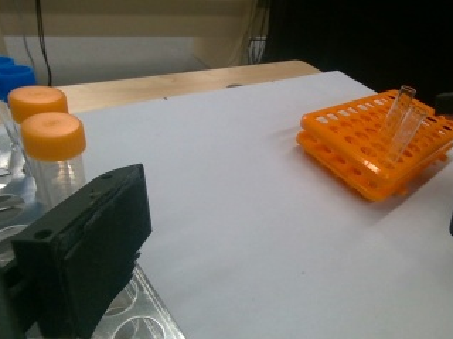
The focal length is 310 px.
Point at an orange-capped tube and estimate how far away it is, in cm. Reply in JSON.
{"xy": [54, 137], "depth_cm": 11.5}
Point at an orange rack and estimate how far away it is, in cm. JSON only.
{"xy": [339, 137], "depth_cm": 33.2}
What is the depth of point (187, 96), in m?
0.420
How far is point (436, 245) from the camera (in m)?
0.310
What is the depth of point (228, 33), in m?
1.789
